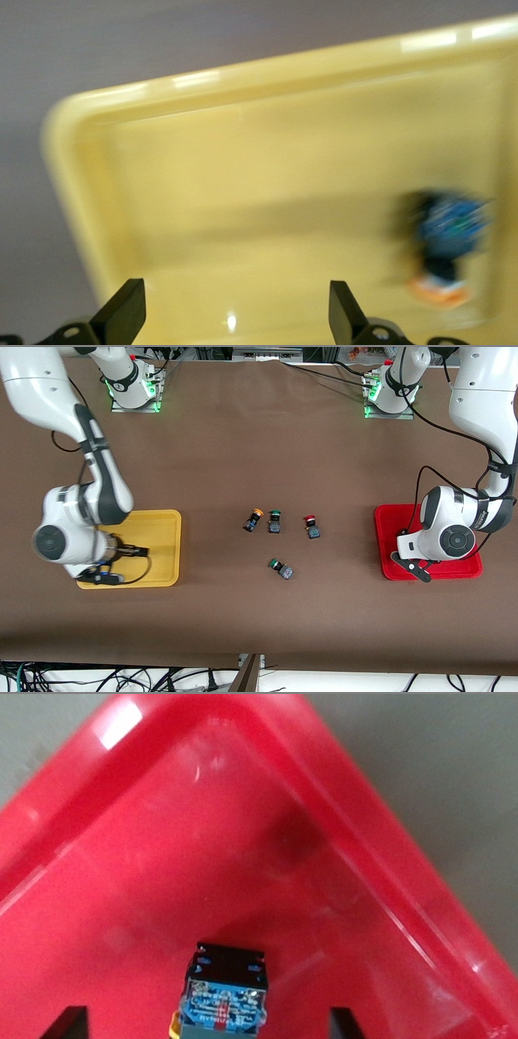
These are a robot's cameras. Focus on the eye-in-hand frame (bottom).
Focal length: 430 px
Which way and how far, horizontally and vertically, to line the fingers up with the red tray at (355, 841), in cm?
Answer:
Right by 5.5 cm, up by 6.8 cm.
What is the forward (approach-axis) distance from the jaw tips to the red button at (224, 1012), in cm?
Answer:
1.2 cm.
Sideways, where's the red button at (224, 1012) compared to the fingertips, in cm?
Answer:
Right by 0.5 cm.
